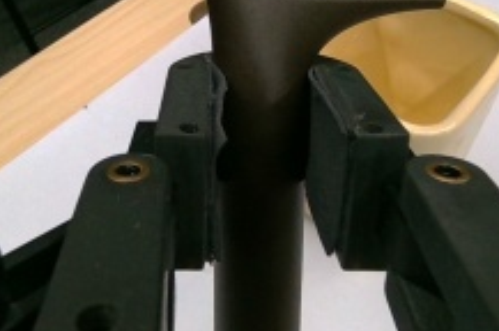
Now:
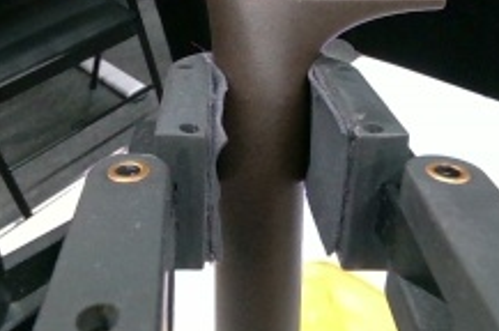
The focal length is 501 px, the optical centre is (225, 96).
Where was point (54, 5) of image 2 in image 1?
out of view
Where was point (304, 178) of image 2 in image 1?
on the gripper
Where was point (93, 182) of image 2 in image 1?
on the gripper
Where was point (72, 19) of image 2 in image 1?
out of view
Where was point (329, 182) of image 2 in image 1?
on the gripper
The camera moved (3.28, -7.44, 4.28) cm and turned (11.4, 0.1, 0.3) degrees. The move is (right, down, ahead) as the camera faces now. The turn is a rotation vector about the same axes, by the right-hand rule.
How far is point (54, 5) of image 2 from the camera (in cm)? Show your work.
Same point in image 1: out of view, so can't triangulate
Depth ≈ 121.1 cm
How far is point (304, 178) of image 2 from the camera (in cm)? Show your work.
Same point in image 1: it moves with the camera, so can't triangulate
Depth ≈ 10.6 cm
